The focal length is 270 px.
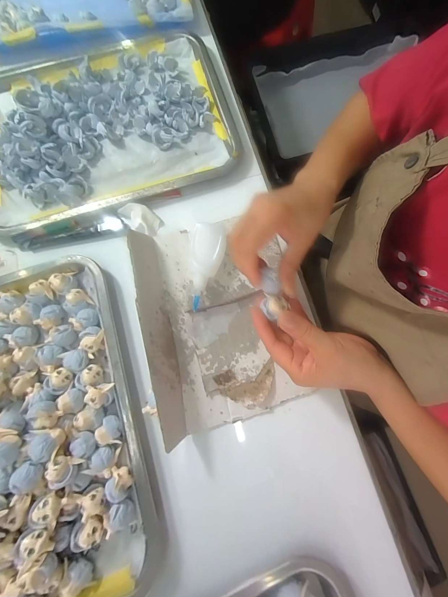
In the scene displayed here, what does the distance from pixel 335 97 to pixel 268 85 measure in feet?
0.650

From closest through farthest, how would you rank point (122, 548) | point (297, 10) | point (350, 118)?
point (350, 118)
point (122, 548)
point (297, 10)

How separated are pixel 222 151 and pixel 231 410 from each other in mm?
334

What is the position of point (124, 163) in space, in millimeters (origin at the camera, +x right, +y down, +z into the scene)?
(-136, -193, 377)

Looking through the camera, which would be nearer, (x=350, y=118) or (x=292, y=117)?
(x=350, y=118)

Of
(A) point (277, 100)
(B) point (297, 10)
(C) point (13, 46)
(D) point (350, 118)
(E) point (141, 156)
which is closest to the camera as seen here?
(D) point (350, 118)

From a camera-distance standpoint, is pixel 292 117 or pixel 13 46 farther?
pixel 292 117

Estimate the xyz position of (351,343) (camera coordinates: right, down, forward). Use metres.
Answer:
(0.121, 0.039, 0.245)

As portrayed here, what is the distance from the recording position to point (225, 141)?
35.9cm

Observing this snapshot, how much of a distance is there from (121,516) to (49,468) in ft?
0.274

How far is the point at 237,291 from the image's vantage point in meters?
0.340

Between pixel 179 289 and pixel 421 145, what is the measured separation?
29.3 centimetres

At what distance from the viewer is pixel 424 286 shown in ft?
0.697

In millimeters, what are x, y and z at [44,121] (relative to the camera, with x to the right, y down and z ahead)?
(-233, -237, 361)

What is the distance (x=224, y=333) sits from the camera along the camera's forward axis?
335mm

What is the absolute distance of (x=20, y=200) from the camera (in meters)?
0.387

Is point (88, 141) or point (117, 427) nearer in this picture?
point (117, 427)

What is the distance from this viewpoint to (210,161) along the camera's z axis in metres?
0.366

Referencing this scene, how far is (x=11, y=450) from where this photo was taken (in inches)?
11.94

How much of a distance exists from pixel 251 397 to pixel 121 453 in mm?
150

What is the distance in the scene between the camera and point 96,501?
0.313 meters

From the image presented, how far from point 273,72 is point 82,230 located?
0.606 m

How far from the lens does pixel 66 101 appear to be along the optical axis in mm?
369
